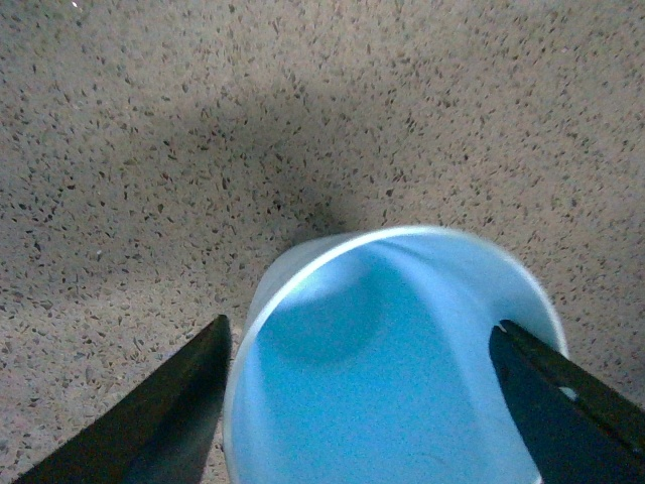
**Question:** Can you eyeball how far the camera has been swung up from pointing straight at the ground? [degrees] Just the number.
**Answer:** 10

